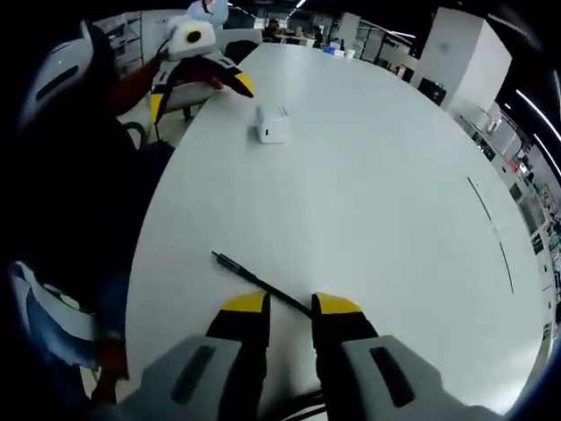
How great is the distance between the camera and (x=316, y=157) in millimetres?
223

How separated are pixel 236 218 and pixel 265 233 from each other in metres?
0.028

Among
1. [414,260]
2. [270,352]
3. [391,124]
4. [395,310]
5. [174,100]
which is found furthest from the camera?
[174,100]

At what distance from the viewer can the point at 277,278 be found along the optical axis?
13.5cm

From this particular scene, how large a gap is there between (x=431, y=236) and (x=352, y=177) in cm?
12.3

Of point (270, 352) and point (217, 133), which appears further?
point (217, 133)

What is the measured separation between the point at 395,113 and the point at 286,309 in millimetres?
526

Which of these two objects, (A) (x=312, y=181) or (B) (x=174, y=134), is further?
(B) (x=174, y=134)

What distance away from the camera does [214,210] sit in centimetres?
16.3

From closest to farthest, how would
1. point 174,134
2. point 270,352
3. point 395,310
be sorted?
1. point 270,352
2. point 395,310
3. point 174,134

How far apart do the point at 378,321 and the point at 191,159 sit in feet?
0.819

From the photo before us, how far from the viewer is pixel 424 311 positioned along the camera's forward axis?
4.78 inches

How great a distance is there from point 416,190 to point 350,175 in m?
0.112

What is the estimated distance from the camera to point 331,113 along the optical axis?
31.2 cm

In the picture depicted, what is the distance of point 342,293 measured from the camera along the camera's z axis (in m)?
0.132

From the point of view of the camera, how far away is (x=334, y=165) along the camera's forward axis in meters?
0.219

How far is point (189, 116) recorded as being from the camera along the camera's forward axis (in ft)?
4.213

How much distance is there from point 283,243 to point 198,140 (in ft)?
0.578

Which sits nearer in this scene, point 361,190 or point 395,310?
point 395,310

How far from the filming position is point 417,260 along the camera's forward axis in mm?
154

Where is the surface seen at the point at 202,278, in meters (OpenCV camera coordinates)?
(-0.059, 0.051, 0.127)

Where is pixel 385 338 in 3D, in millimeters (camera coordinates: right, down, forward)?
(42, 52, 55)

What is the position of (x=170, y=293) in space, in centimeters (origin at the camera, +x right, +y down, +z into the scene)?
(-8.4, 6.2, 11.6)
